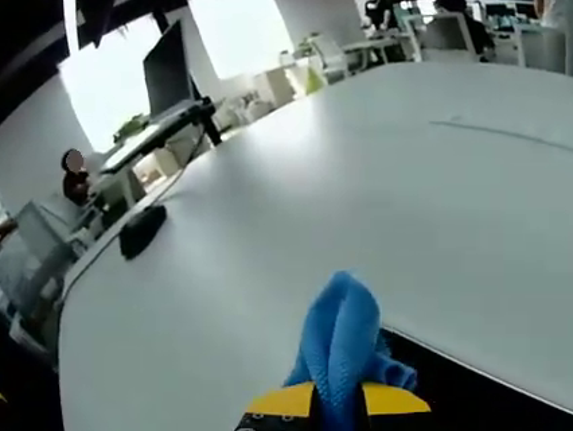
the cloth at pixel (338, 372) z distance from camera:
9.4 cm
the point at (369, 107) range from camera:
48.2 cm
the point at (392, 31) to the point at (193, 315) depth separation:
316.6 cm
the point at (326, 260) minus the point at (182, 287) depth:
-4.4 cm
